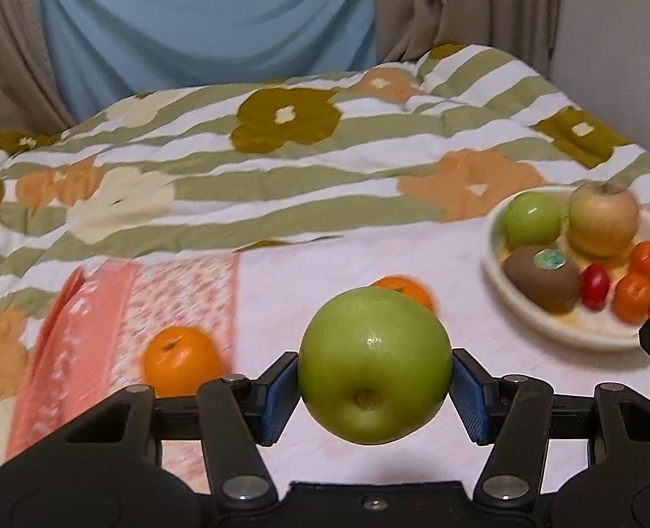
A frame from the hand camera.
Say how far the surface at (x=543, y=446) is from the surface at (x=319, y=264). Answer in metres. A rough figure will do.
Just about 0.33 m.
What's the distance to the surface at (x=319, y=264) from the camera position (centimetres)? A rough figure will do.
The surface at (x=319, y=264) sits about 40 cm away.
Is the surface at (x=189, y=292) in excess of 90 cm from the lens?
No
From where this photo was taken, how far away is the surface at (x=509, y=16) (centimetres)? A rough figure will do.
Close to 123 cm.
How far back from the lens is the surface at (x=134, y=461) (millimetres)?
The depth is 67 mm.
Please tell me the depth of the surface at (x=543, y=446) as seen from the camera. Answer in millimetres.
Roughly 68 mm.
